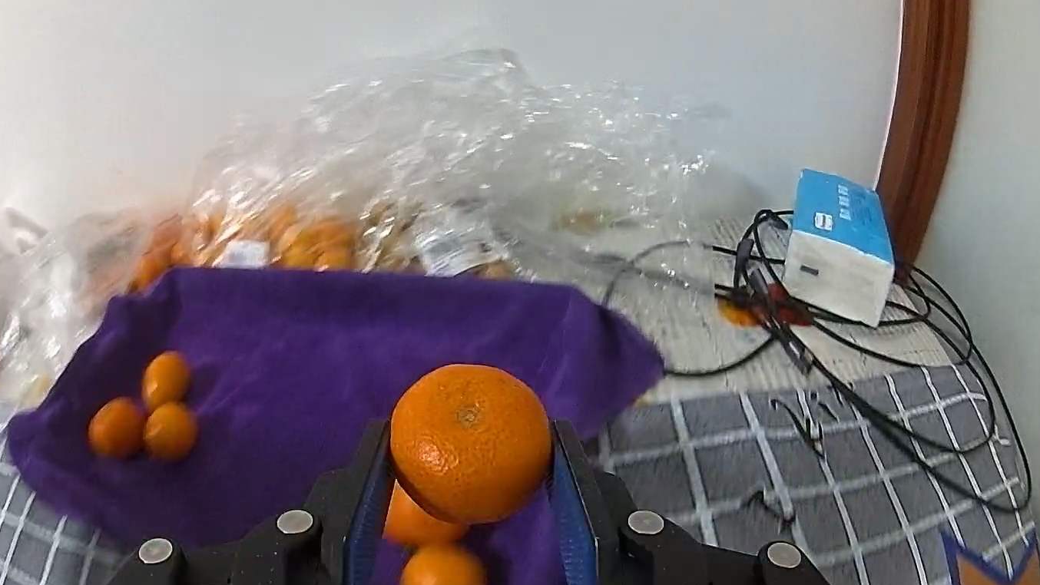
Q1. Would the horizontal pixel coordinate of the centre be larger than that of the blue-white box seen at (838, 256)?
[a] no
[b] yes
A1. [a]

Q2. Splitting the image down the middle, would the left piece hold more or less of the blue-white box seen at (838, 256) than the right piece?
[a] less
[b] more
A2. [a]

